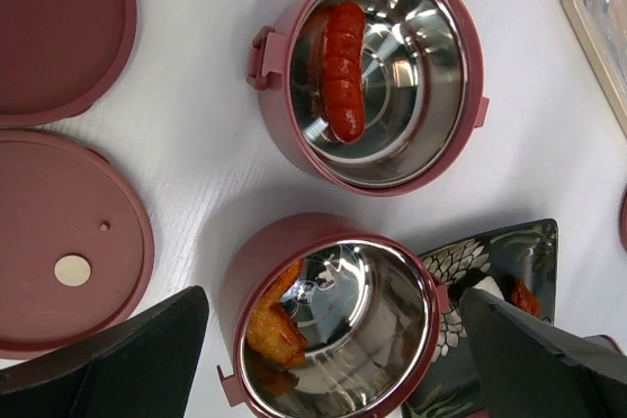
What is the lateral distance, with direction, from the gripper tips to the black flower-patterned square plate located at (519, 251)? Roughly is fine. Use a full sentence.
The arm's lateral step to align the jaws with the black flower-patterned square plate located at (519, 251) is 17 centimeters to the right.

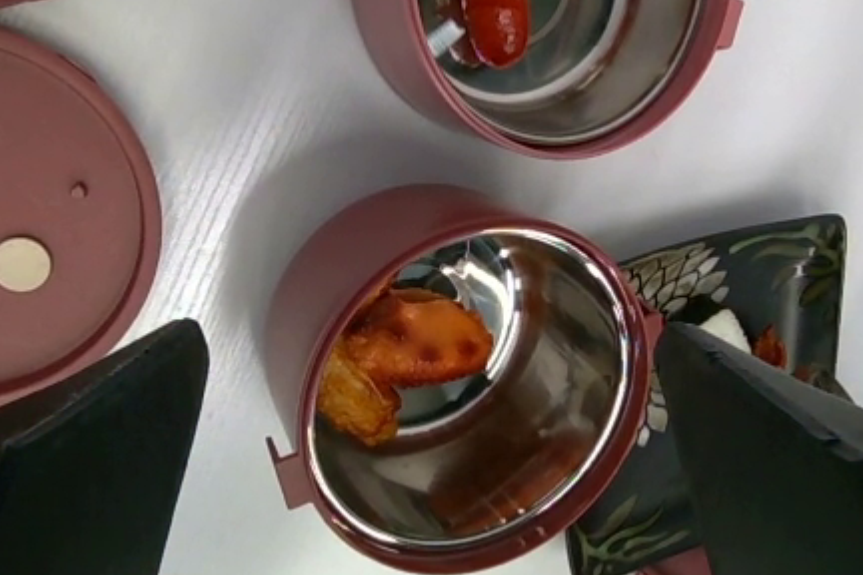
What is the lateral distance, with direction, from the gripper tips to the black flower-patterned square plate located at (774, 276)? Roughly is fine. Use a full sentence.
The arm's lateral step to align the jaws with the black flower-patterned square plate located at (774, 276) is 19 centimeters to the right.

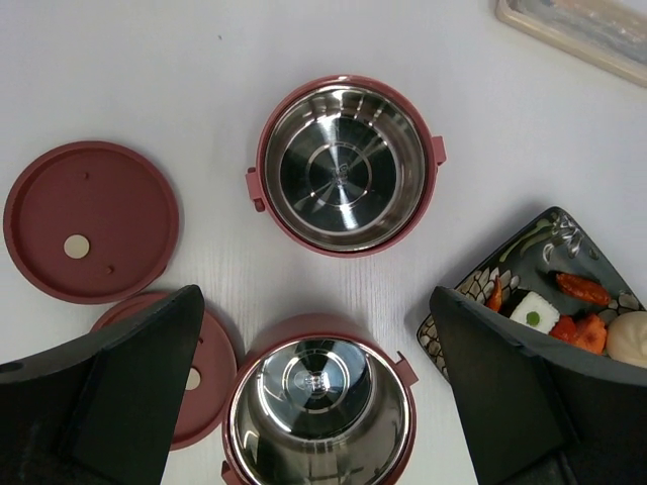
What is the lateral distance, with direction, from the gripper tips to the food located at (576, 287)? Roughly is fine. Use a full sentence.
The arm's lateral step to align the jaws with the food located at (576, 287) is 24 centimeters to the right.

